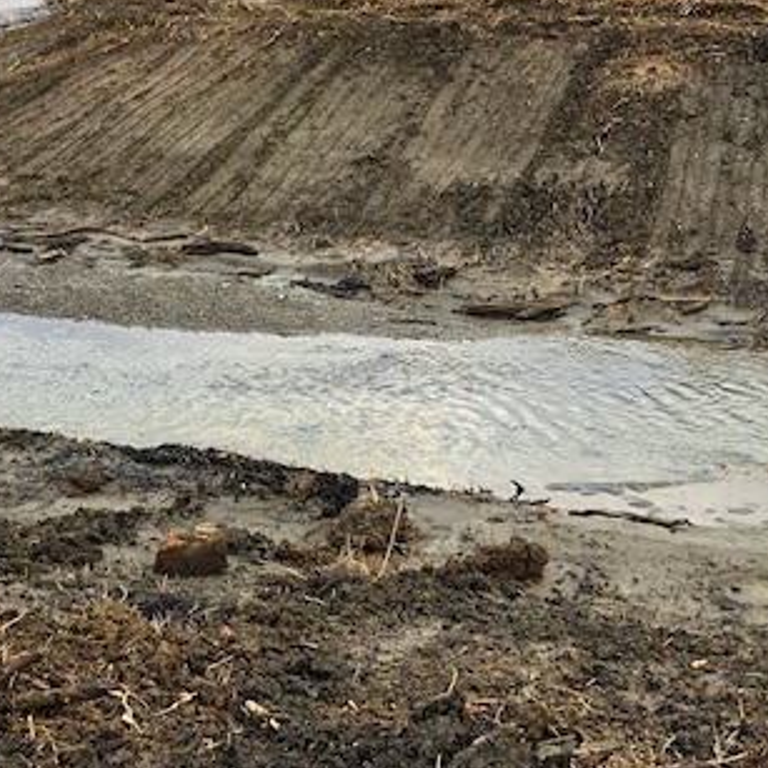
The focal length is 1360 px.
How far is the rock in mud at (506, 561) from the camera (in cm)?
399.6
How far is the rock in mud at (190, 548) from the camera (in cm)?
387.3
